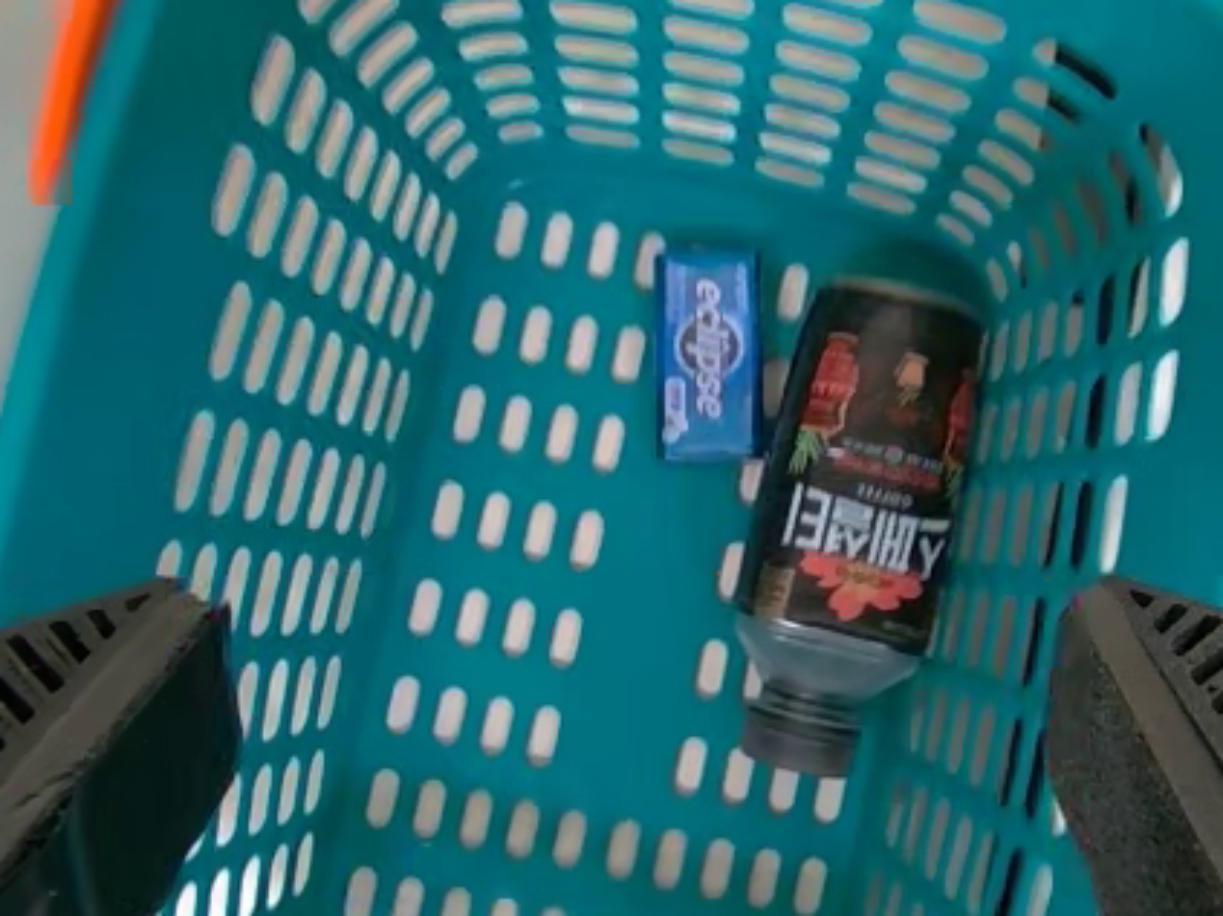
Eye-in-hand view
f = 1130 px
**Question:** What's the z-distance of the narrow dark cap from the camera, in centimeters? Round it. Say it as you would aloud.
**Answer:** Thirty-seven centimetres.

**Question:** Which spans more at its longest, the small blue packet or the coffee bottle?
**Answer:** The coffee bottle.

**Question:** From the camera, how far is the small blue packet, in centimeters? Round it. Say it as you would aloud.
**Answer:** Forty centimetres.

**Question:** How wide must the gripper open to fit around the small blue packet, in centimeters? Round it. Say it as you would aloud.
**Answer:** Four centimetres.

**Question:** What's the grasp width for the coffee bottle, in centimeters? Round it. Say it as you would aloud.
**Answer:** Six centimetres.

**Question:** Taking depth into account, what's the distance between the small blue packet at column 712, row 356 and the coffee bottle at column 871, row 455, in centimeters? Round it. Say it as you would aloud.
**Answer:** Seven centimetres.

